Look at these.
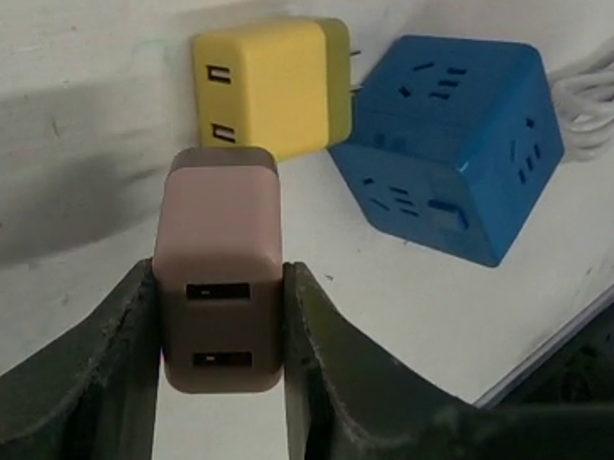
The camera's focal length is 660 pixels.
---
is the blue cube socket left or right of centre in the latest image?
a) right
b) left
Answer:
a
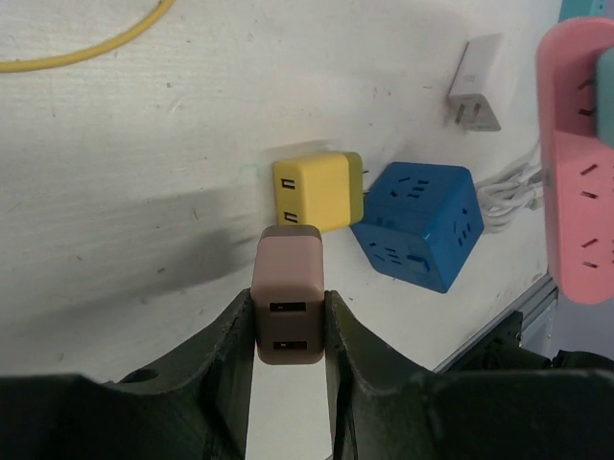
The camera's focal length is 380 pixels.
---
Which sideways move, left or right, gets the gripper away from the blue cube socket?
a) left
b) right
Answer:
a
